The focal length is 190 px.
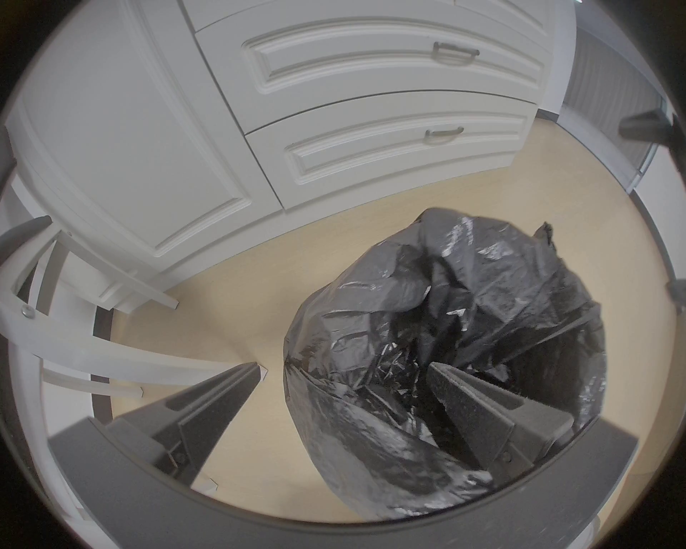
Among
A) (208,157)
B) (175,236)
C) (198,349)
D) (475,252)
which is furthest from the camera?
(198,349)

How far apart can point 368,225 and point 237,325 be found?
15.32 inches

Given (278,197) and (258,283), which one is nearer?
(278,197)

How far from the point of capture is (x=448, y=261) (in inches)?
4.79

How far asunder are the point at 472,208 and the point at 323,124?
418mm

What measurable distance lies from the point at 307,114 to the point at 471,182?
503 millimetres

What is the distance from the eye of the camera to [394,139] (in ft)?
1.050

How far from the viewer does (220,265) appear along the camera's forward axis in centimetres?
46.4

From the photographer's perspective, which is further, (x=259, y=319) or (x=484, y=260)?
(x=259, y=319)

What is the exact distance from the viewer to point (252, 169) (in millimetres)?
289

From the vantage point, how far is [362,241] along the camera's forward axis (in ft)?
1.387

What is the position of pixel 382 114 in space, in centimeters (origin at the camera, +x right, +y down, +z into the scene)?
(7.2, -29.4, 26.8)

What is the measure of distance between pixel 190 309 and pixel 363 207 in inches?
21.73

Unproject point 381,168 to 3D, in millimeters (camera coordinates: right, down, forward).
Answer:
(87, -240, 377)

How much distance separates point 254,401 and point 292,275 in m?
0.281

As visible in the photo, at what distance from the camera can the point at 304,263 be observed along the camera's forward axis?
0.421 meters

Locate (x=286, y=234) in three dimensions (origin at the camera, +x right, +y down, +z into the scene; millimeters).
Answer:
(-149, -107, 469)

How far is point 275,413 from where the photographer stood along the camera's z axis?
288 mm

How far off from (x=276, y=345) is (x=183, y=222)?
0.328 metres

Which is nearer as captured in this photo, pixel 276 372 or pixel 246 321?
pixel 276 372

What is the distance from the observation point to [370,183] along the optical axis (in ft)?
1.363

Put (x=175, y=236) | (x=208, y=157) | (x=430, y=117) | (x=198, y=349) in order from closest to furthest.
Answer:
(x=208, y=157) < (x=430, y=117) < (x=175, y=236) < (x=198, y=349)

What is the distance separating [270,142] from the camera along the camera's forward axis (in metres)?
0.257
